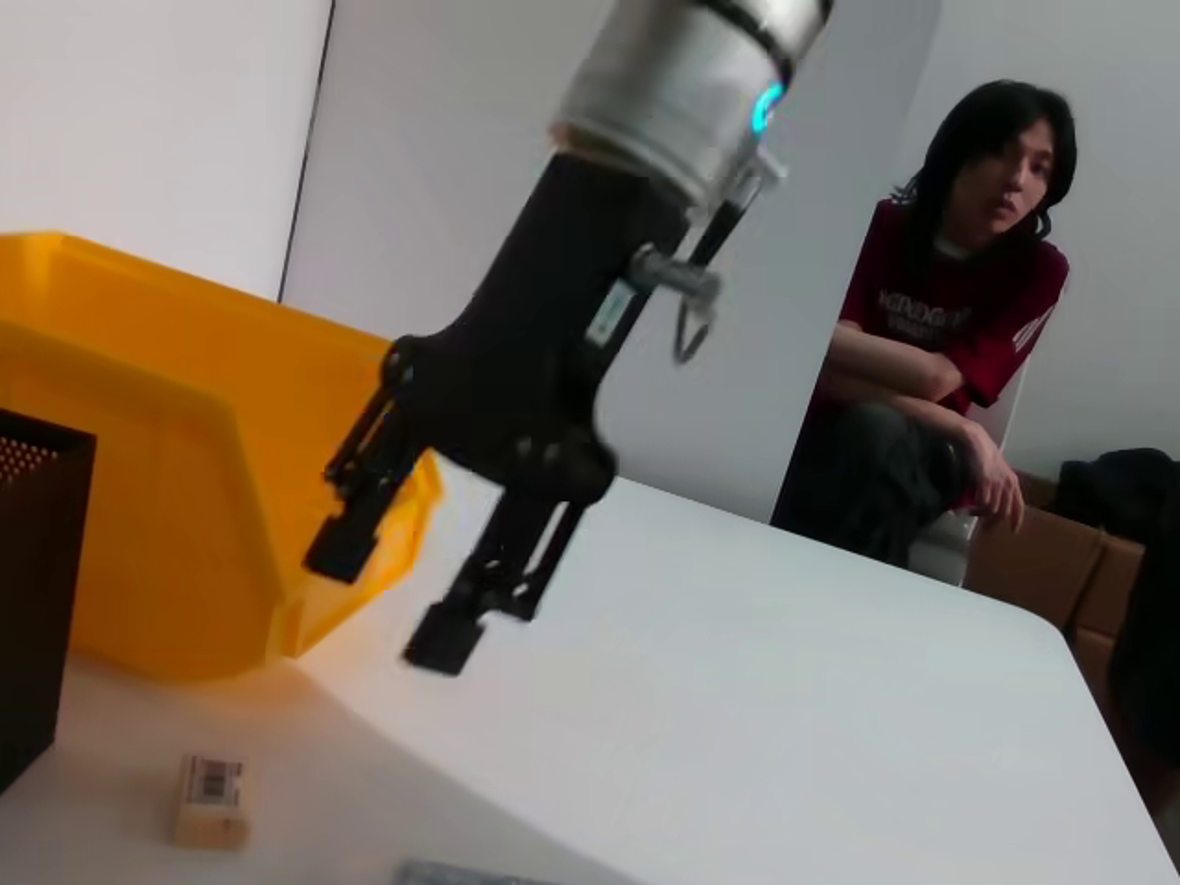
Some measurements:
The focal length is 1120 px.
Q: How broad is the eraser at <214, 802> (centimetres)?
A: About 2.1 centimetres.
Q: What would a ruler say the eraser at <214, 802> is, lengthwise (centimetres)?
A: About 3.0 centimetres.
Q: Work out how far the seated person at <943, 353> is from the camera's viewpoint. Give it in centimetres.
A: About 177.2 centimetres.
